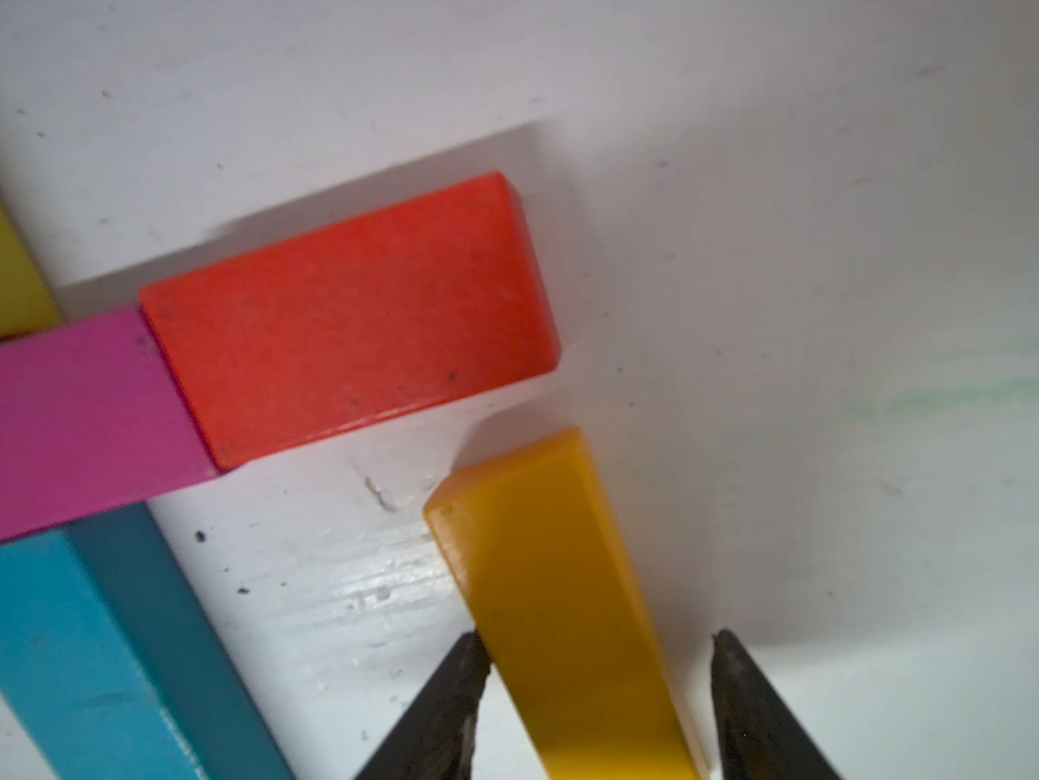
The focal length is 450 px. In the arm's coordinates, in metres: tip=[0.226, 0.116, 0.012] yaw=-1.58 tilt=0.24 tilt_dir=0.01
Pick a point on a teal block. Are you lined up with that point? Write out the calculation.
Teal block: at (51, 662)
Where the gripper would land: (590, 657)
Error right in the picture ≈ -0.099 m
Error up in the picture ≈ 0.008 m
Picture right, in the arm's axes = (cos(yaw), sin(yaw)) = (cos(-1.58), sin(-1.58)) = (-0.009, -1.000)
Picture up, in the arm's axes = (-sin(yaw), cos(yaw)) = (1.000, -0.009)
Move = error right × picture right + error up × picture up = -0.099 × (-0.009, -1.000) + 0.008 × (1.000, -0.009) = (0.009, 0.099) m
Goal = tip + move = (0.226, 0.116) + (0.009, 0.099) = (0.235, 0.215) m
Length of the move = √(0.009² + 0.099²) = 0.099 m
Lined up (within 0.02 m)? 0.099 ≥ 0.02, so no
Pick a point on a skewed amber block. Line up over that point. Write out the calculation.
Skewed amber block: at (566, 626)
Where the gripper would land: (590, 657)
Error right in the picture ≈ -0.004 m
Error up in the picture ≈ 0.016 m
Picture right, in the arm's axes = (cos(yaw), sin(yaw)) = (cos(-1.58), sin(-1.58)) = (-0.009, -1.000)
Picture up, in the arm's axes = (-sin(yaw), cos(yaw)) = (1.000, -0.009)
Move = error right × picture right + error up × picture up = -0.004 × (-0.009, -1.000) + 0.016 × (1.000, -0.009) = (0.016, 0.004) m
Goal = tip + move = (0.226, 0.116) + (0.016, 0.004) = (0.242, 0.120) m
Length of the move = √(0.016² + 0.004²) = 0.016 m
Lined up before moving (within 0.02 m)? 0.016 < 0.02, so yes
